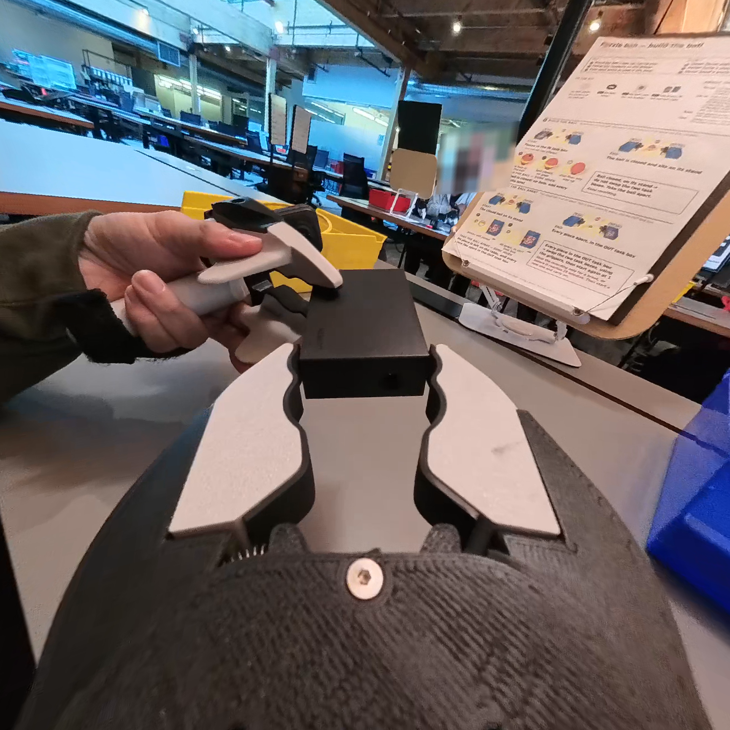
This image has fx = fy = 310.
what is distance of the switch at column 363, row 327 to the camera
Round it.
13 cm.
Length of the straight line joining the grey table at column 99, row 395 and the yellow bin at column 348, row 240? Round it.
40 cm.
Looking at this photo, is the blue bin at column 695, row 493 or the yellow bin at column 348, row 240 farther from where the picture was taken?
The yellow bin.
